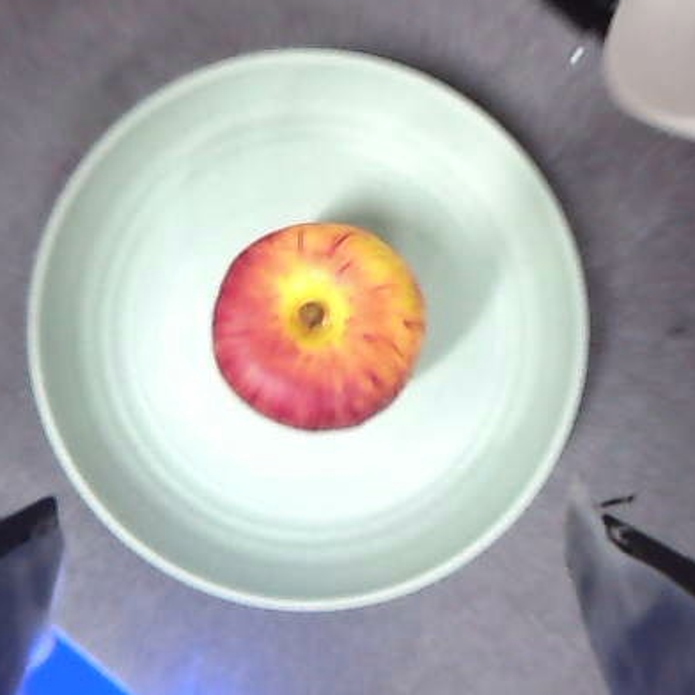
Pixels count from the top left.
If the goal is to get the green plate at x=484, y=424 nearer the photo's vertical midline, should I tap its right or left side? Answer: right
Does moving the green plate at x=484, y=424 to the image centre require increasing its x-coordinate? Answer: no
